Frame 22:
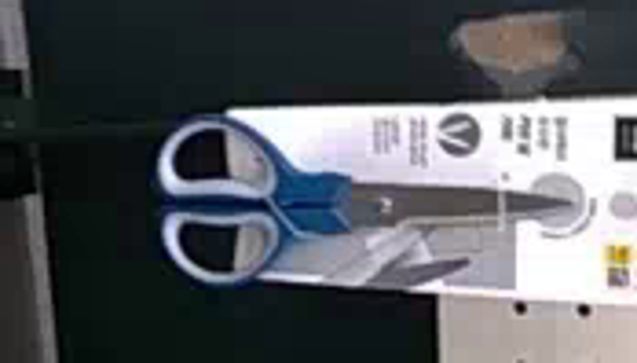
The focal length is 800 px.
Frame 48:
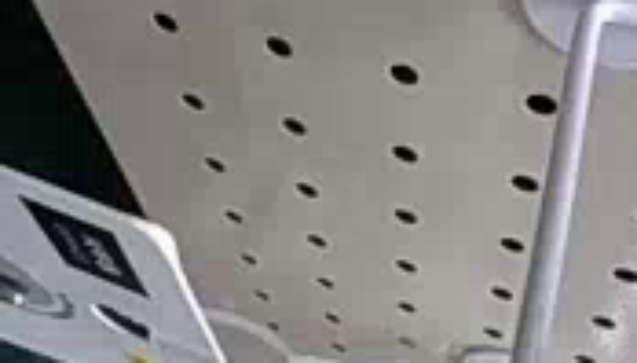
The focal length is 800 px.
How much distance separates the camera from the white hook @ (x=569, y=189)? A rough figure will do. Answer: 11 centimetres
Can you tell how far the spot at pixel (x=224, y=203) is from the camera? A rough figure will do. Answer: 25 centimetres
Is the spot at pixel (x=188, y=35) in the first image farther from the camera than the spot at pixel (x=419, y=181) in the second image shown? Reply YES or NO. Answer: YES
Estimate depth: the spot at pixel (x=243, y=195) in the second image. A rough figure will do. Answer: 24 centimetres
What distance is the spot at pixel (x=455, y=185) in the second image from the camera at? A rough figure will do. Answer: 20 centimetres
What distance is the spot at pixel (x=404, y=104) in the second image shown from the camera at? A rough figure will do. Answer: 18 centimetres
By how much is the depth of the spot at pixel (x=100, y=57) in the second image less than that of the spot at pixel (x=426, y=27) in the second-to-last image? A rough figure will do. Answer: 21 centimetres
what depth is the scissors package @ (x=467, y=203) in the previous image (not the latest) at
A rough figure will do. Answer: 30 centimetres
